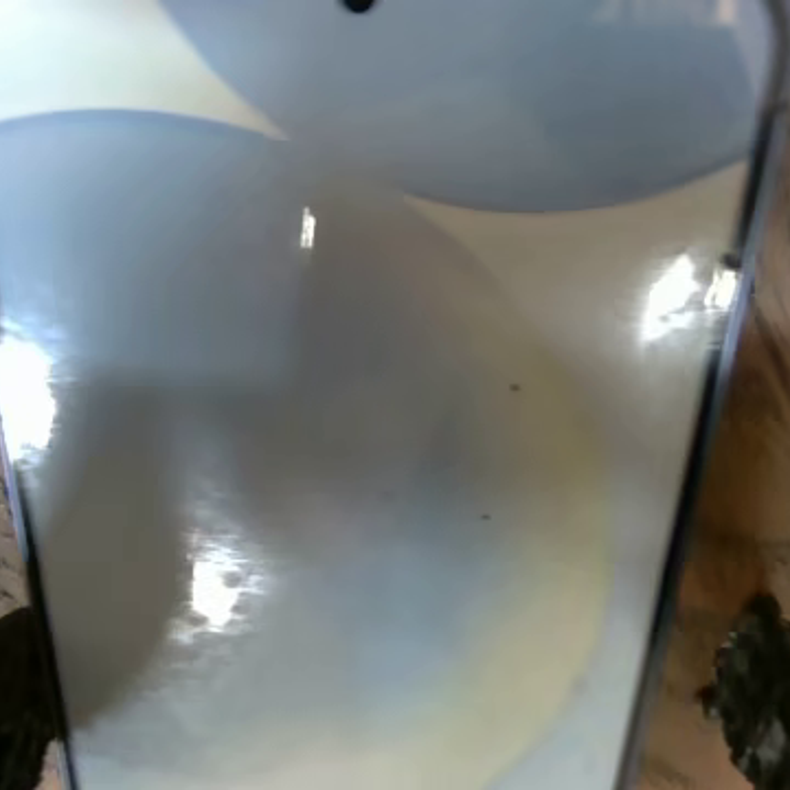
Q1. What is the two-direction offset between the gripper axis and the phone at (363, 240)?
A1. left 4mm / up 53mm

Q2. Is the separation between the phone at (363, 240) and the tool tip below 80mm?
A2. yep

